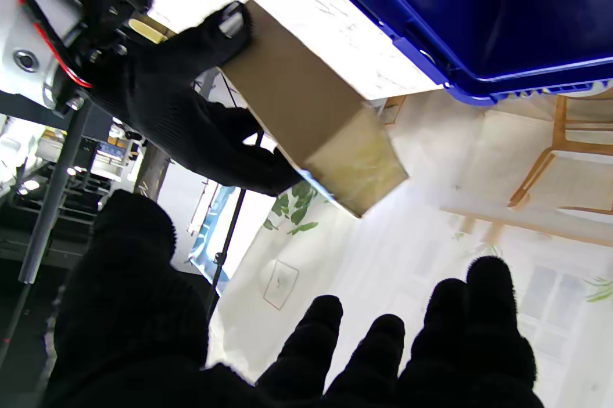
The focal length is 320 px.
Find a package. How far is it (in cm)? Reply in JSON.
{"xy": [318, 118], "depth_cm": 14.8}
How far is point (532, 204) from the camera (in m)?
0.641
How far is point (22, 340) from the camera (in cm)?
320.7
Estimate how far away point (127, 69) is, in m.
0.197
